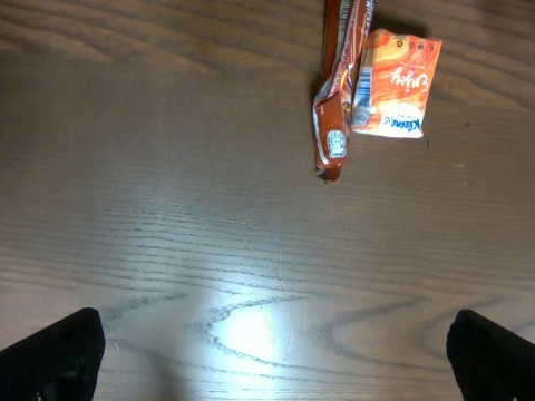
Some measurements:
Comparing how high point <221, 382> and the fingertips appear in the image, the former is lower.
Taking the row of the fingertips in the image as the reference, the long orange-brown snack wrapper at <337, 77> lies above it.
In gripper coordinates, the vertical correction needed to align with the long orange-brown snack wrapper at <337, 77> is 4 cm up.
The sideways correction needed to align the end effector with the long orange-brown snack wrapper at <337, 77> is 4 cm to the right.
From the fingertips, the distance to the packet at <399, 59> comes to 23 cm.
